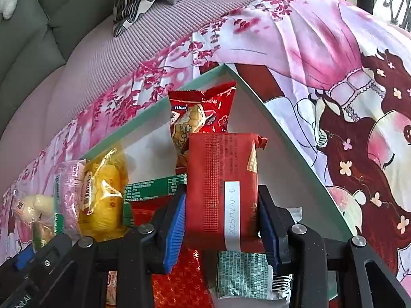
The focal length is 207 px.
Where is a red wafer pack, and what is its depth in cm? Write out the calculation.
Location: (221, 188)
Edges: (186, 191), (258, 192)
Apparent span = √((258 - 186)² + (192 - 191)²) = 72 px
Physical span ≈ 3.8 cm
Depth = focal length × physical span / apparent span = 207 × 3.8 / 72 = 10.9 cm
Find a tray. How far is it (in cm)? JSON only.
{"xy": [283, 135], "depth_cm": 15.9}
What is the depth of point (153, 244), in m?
0.072
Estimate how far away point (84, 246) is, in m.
0.061
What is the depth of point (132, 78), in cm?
32.3
